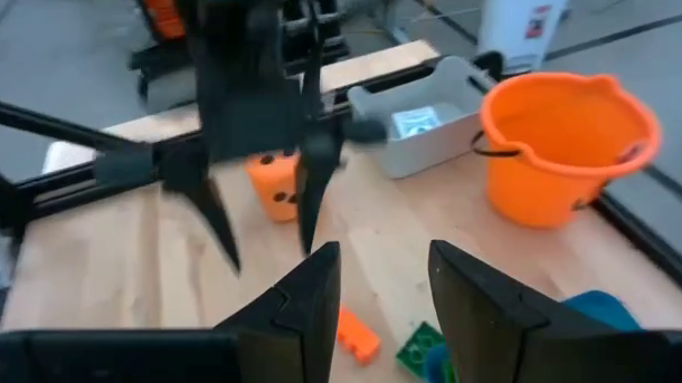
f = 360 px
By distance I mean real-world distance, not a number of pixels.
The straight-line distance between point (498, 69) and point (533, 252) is fourteen inches.
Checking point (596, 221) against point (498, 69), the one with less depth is point (596, 221).
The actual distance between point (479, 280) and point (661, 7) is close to one hundred thirty-four inches.
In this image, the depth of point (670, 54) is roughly eighty-one inches.
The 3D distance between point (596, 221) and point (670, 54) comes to ninety-five inches.
